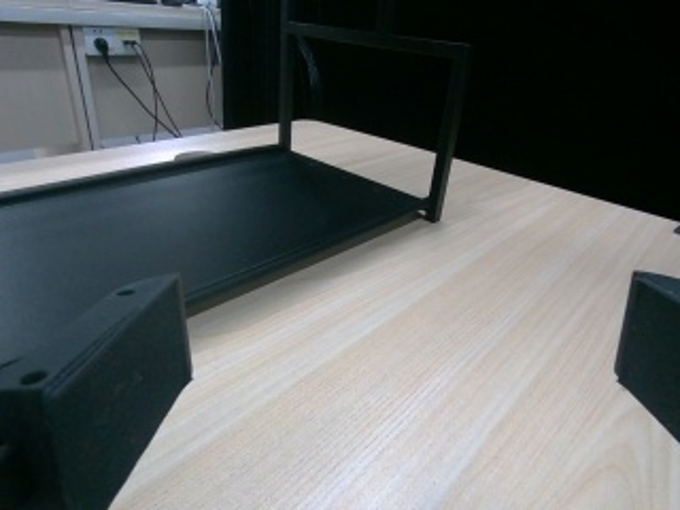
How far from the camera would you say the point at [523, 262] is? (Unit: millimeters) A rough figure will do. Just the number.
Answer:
335
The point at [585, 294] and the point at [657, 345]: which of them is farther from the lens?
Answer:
point at [585, 294]
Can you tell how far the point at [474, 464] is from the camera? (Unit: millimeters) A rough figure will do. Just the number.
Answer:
178
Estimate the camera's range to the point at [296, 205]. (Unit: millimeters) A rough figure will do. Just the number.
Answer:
383
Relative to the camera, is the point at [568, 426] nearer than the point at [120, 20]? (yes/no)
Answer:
yes
